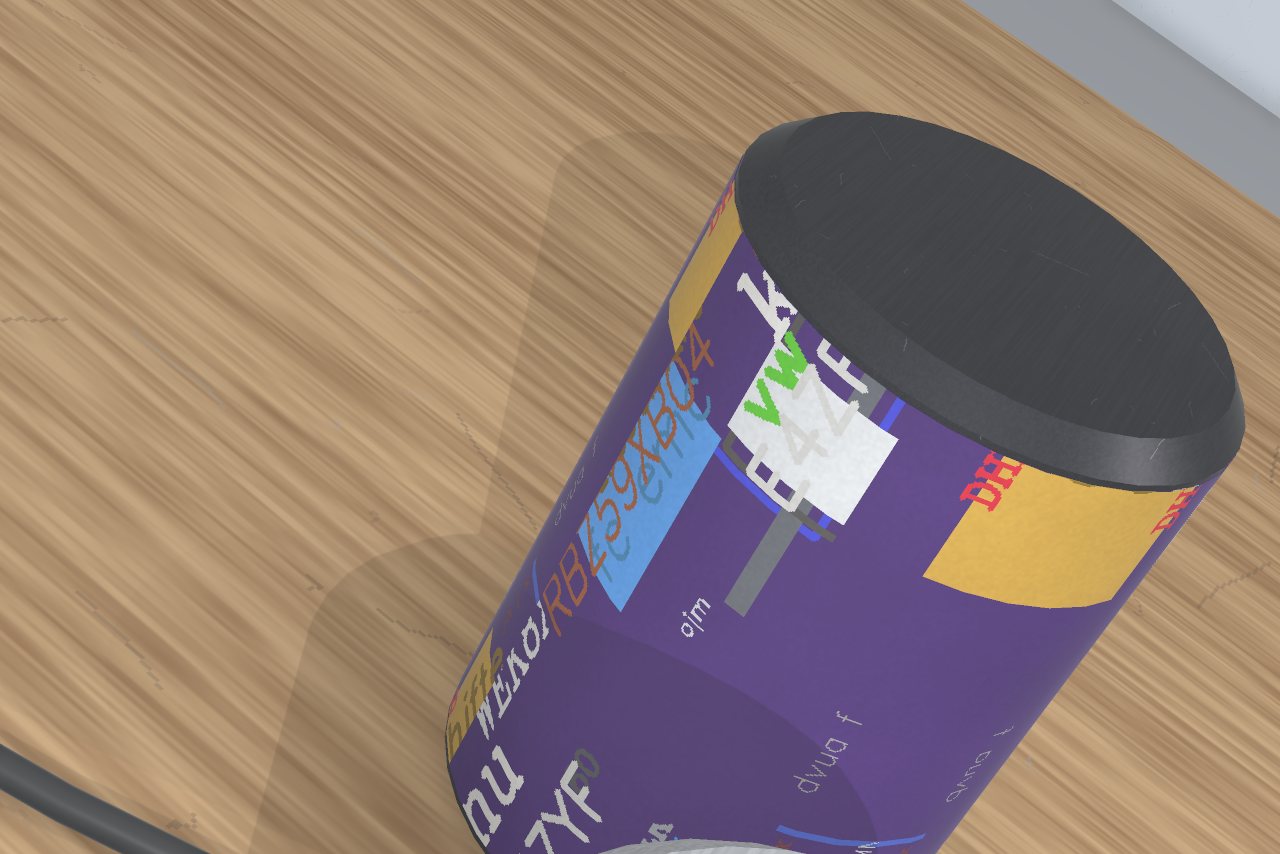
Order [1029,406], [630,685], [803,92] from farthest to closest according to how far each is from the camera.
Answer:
[803,92], [630,685], [1029,406]

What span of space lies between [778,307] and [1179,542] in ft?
0.782

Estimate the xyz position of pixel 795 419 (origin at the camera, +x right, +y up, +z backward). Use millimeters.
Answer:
(19, 1, -270)

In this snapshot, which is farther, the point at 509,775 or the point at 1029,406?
the point at 509,775

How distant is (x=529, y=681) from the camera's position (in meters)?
0.311

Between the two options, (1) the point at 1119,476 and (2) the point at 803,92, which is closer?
(1) the point at 1119,476

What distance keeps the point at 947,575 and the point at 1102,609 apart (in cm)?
2.7

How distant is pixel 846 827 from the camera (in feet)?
0.979

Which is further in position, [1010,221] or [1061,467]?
[1010,221]

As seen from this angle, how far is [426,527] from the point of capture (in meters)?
0.378

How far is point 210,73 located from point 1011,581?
24.8cm

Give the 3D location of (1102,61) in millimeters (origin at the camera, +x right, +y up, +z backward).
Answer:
(560, 443, -2723)

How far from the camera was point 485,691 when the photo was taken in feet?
1.061

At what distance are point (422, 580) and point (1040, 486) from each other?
13.4 cm

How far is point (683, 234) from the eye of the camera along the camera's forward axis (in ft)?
1.619

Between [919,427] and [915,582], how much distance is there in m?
0.022

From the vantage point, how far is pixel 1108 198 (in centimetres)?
60.9

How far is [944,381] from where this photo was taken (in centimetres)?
26.1

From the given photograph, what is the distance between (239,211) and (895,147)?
16.7 centimetres

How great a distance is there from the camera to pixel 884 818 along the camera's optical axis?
0.299m

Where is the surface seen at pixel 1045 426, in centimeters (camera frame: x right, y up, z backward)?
(4.7, 0.0, -26.2)

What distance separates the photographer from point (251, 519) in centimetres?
36.1

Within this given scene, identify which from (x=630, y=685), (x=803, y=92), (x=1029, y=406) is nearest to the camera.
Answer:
(x=1029, y=406)
